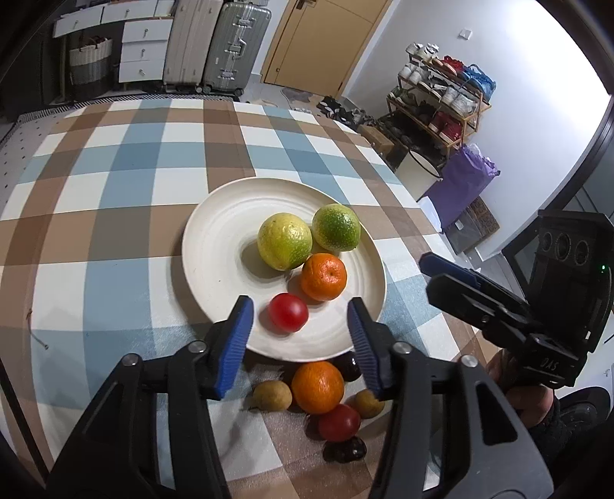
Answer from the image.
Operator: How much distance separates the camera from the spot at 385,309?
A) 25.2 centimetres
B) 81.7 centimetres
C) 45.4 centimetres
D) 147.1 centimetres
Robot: A) 25.2 centimetres
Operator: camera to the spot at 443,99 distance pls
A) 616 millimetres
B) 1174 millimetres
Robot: B) 1174 millimetres
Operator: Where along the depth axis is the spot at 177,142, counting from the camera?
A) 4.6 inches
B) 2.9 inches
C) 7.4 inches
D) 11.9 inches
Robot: D) 11.9 inches
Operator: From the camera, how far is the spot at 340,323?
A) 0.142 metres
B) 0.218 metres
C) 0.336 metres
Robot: B) 0.218 metres
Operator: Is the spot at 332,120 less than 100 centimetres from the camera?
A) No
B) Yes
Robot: B) Yes
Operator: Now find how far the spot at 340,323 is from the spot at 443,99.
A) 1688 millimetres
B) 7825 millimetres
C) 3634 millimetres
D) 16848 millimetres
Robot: A) 1688 millimetres
